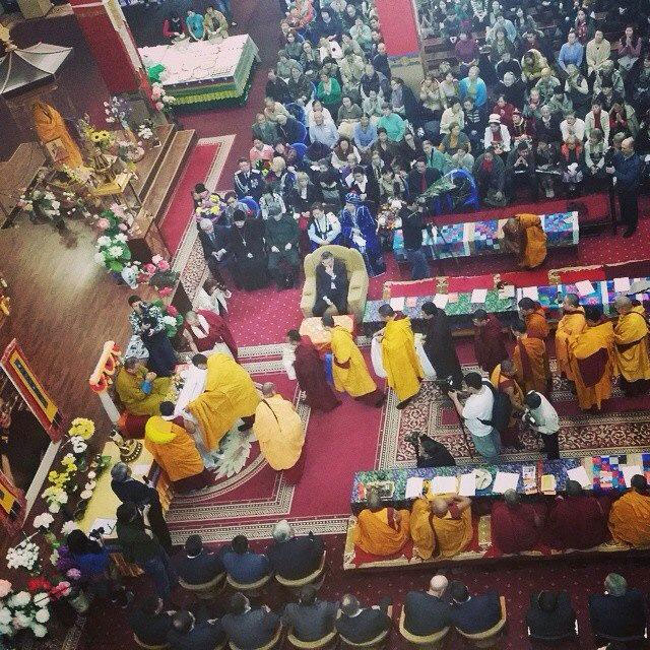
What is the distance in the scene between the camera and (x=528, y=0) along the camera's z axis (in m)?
17.1

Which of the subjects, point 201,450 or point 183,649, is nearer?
point 183,649

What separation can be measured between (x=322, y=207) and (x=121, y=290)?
3434 mm

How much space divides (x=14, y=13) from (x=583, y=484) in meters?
23.1

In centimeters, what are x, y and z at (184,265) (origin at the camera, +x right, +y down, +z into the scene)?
(-237, -100, 1402)

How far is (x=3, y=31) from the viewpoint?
1313 cm

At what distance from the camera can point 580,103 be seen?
14461mm

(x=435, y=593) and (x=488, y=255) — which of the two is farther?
(x=488, y=255)

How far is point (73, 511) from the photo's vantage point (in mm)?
9812

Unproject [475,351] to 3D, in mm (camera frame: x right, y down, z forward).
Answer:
(1865, 333, 10266)

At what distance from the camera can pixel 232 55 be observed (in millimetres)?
18875

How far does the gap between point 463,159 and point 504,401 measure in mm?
5477

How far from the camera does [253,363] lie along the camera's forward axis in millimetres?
11891

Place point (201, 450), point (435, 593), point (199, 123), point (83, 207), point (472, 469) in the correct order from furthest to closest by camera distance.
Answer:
point (199, 123)
point (83, 207)
point (201, 450)
point (472, 469)
point (435, 593)

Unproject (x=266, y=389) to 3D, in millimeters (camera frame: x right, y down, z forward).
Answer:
(-674, 745, 9586)

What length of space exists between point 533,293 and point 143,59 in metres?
12.0

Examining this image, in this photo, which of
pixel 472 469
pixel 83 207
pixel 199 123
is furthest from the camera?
pixel 199 123

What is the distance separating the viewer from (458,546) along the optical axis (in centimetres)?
838

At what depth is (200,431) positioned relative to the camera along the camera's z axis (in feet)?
34.1

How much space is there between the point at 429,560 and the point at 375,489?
3.21 feet

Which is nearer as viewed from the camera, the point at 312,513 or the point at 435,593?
the point at 435,593

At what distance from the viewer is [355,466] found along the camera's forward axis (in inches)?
393

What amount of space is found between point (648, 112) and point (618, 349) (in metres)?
5.51
